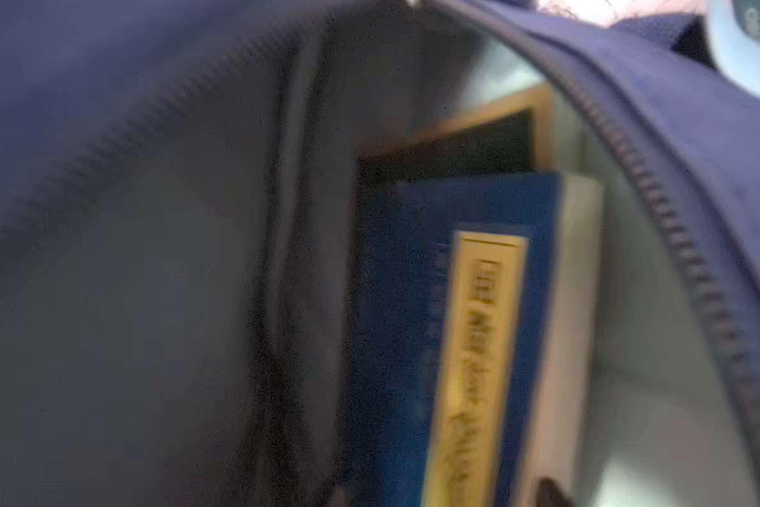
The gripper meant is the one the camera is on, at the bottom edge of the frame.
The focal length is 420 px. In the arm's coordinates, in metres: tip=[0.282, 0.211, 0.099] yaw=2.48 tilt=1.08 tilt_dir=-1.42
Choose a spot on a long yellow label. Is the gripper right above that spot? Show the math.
Long yellow label: at (477, 386)
Where the gripper would land: (486, 491)
Offset right in the image ~ -0.002 m
Offset up in the image ~ 0.024 m
Image right, in the arm's axes = (cos(yaw), sin(yaw)) = (cos(2.48), sin(2.48)) = (-0.789, 0.614)
Image up, in the arm's axes = (-sin(yaw), cos(yaw)) = (-0.614, -0.789)
Move = offset right * image right + offset up * image up = -0.002 * (-0.789, 0.614) + 0.024 * (-0.614, -0.789) = (-0.013, -0.020) m
New position = tip + move = (0.282, 0.211) + (-0.013, -0.020) = (0.269, 0.191) m
Length of the move = sqrt((-0.013)**2 + (-0.020)**2) = 0.024 m
Lined up (within 0.02 m)? 0.024 >= 0.02, so no
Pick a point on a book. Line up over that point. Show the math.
Book: at (410, 321)
Where the gripper would land: (486, 491)
Offset right in the image ~ -0.034 m
Offset up in the image ~ 0.041 m
Image right, in the arm's axes = (cos(yaw), sin(yaw)) = (cos(2.48), sin(2.48)) = (-0.789, 0.614)
Image up, in the arm's axes = (-sin(yaw), cos(yaw)) = (-0.614, -0.789)
Move = offset right * image right + offset up * image up = -0.034 * (-0.789, 0.614) + 0.041 * (-0.614, -0.789) = (0.002, -0.053) m
New position = tip + move = (0.282, 0.211) + (0.002, -0.053) = (0.284, 0.158) m
Length of the move = sqrt(0.002**2 + (-0.053)**2) = 0.053 m
Lined up before the move (within 0.02 m)? 0.053 >= 0.02, so no
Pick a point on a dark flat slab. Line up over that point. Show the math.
Dark flat slab: at (470, 136)
Where the gripper would land: (486, 491)
Offset right in the image ~ -0.012 m
Offset up in the image ~ 0.095 m
Image right, in the arm's axes = (cos(yaw), sin(yaw)) = (cos(2.48), sin(2.48)) = (-0.789, 0.614)
Image up, in the arm's axes = (-sin(yaw), cos(yaw)) = (-0.614, -0.789)
Move = offset right * image right + offset up * image up = -0.012 * (-0.789, 0.614) + 0.095 * (-0.614, -0.789) = (-0.049, -0.082) m
New position = tip + move = (0.282, 0.211) + (-0.049, -0.082) = (0.233, 0.129) m
Length of the move = sqrt((-0.049)**2 + (-0.082)**2) = 0.096 m
Lined up before the move (within 0.02 m)? 0.096 >= 0.02, so no
